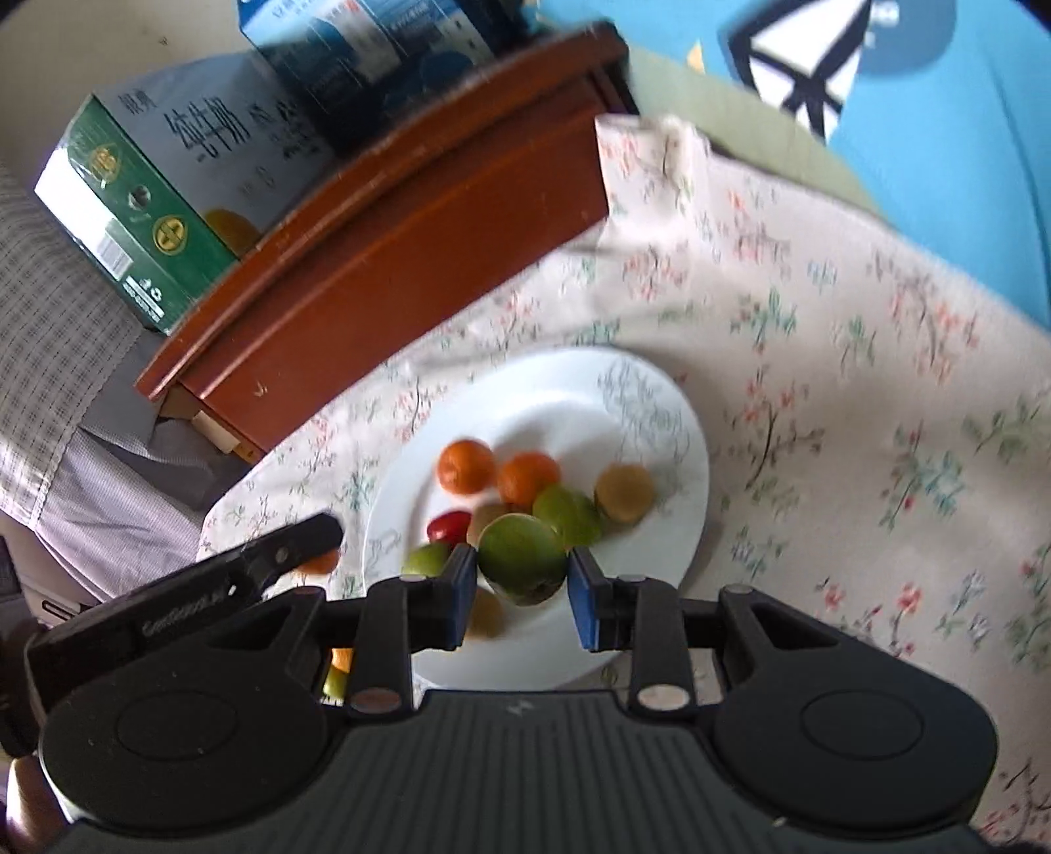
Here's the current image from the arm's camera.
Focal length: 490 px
1. Would sliding the brownish round fruit located at x=623, y=491 a little leftward in the image bring it nearer to the small red fruit located at x=448, y=525?
yes
2. If one person said the small red fruit located at x=448, y=525 is left of the brownish round fruit located at x=623, y=491 and another said the brownish round fruit located at x=623, y=491 is left of the small red fruit located at x=448, y=525, which claim would be wrong, the first claim or the second claim?
the second claim
